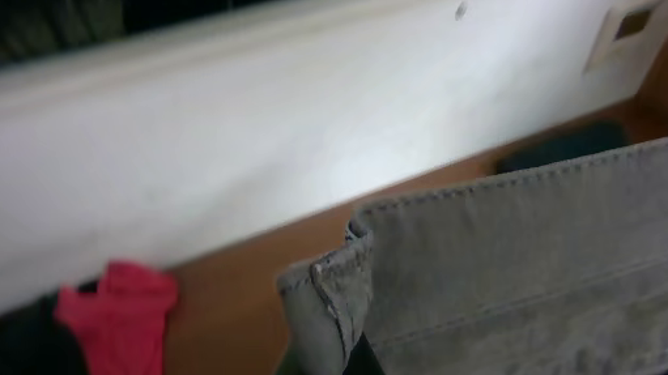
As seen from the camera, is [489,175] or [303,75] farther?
[489,175]

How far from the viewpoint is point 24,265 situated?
629mm

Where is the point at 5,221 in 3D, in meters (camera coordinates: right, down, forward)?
(-0.449, 0.047, 0.572)

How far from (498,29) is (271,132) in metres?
0.414

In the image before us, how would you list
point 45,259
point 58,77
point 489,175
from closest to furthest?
point 58,77, point 45,259, point 489,175

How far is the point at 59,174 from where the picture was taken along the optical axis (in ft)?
1.834

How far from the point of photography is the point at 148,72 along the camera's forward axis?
0.522 meters

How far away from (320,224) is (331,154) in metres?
0.142

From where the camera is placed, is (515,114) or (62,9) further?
(515,114)

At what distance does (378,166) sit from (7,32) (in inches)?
23.06

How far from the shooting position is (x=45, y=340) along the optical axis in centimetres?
61.5

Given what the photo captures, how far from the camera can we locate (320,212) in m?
0.824

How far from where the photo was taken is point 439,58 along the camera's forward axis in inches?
27.46

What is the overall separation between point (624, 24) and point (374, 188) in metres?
0.582

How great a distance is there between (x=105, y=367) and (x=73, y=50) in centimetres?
43.7

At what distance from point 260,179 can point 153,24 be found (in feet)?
0.920

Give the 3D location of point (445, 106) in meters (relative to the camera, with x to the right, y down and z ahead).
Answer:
(0.203, -0.148, 0.778)

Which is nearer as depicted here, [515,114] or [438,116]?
[438,116]

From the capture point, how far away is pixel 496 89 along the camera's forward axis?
0.802 meters

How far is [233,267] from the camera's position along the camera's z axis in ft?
2.444

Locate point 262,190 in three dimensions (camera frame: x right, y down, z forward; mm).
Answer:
(-123, 5, 728)

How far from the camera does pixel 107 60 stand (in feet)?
1.626

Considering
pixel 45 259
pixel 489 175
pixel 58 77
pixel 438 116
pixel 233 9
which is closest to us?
pixel 58 77
